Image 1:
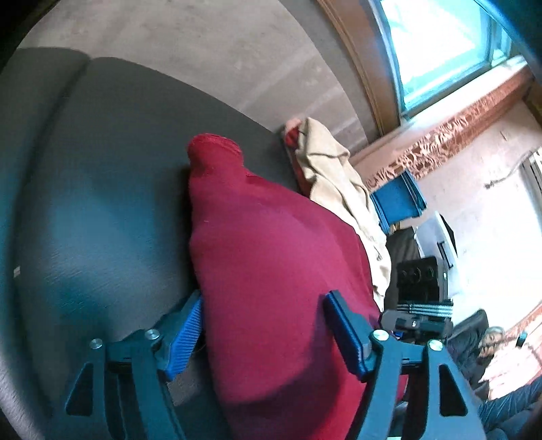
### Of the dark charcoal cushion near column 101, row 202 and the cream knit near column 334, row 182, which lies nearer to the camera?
dark charcoal cushion

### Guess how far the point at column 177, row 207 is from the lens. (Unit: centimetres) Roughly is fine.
19

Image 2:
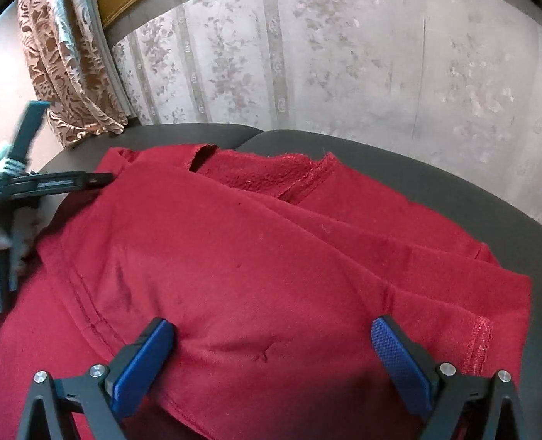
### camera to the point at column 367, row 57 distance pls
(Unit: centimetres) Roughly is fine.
23

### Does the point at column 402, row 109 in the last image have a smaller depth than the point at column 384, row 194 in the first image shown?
Yes

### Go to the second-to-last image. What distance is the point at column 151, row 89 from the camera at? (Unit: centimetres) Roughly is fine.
24

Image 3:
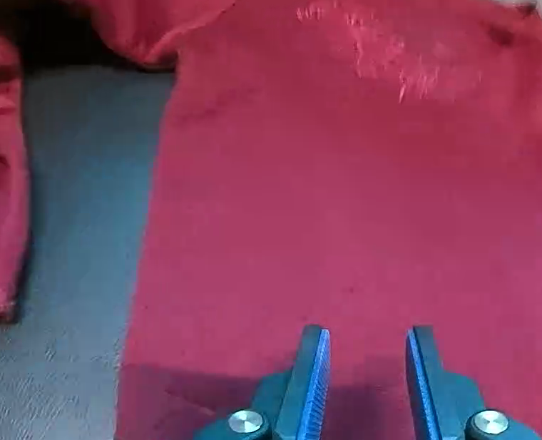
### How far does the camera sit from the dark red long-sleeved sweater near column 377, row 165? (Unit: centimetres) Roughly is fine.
22

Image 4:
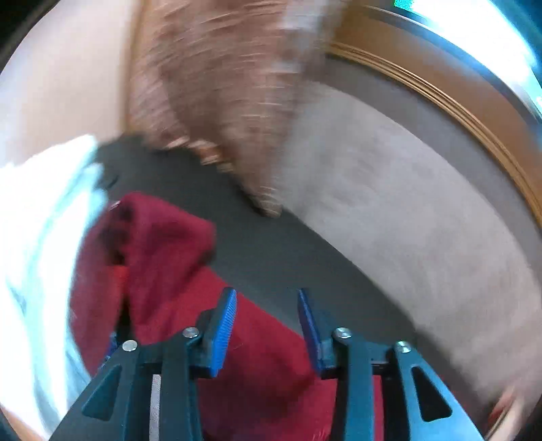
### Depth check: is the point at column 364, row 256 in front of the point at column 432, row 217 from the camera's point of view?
No

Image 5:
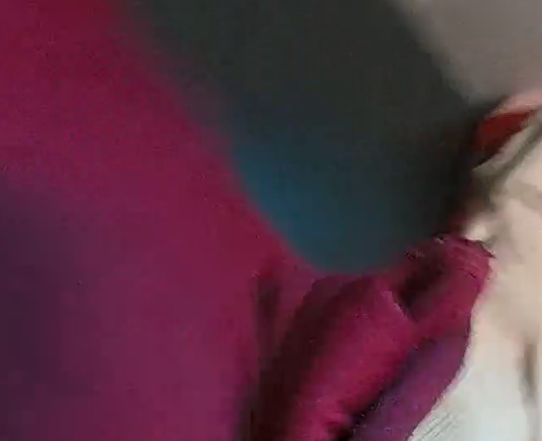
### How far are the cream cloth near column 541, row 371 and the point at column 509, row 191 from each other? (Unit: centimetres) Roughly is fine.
14

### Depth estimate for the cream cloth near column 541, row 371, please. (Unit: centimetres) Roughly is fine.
34

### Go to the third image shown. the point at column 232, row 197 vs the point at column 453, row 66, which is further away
point at column 453, row 66

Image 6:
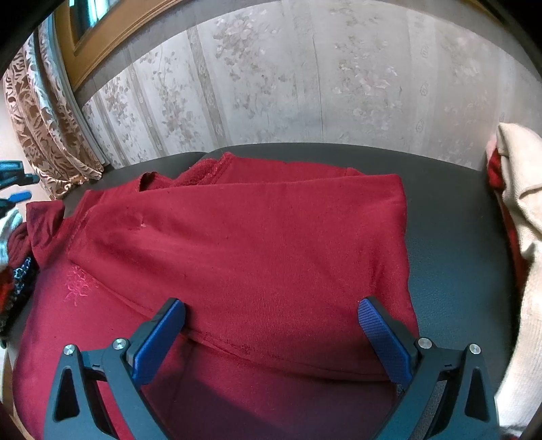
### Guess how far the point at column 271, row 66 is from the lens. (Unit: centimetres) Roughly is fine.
24

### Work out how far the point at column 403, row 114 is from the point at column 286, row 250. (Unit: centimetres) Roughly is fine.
30

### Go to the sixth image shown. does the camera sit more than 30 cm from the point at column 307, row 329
No

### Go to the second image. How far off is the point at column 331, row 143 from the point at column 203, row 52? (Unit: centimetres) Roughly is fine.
29

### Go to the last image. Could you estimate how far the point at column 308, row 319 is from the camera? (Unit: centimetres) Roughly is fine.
11

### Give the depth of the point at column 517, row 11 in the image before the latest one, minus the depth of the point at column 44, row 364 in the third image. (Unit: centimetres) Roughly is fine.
24

